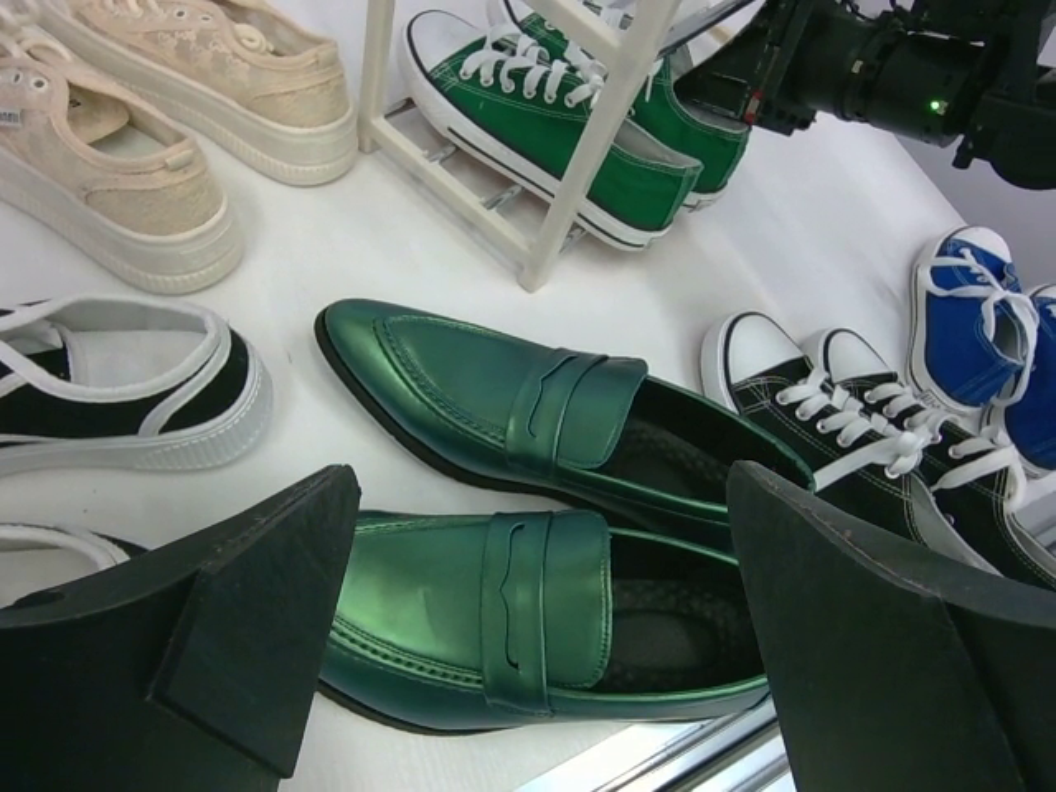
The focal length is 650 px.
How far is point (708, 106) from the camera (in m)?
0.47
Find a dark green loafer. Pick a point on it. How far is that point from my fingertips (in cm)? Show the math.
Where the fingertips would meet: at (540, 480), depth ~ 14.9 cm
Dark green loafer: at (504, 619), depth ~ 29.1 cm
Ahead = object depth - fingertip depth = 29.1 - 14.9 = 14.2 cm
Right of the fingertips ~ -1.6 cm
Down from the fingertips ~ 8.1 cm
Total distance = sqrt(ahead**2 + right**2 + down**2) = sqrt(14.2**2 + (-1.6)**2 + 8.1**2) = 16.4 cm
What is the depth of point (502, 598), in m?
0.29
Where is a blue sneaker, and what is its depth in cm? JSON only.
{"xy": [974, 330], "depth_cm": 52.7}
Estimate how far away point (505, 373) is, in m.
0.36
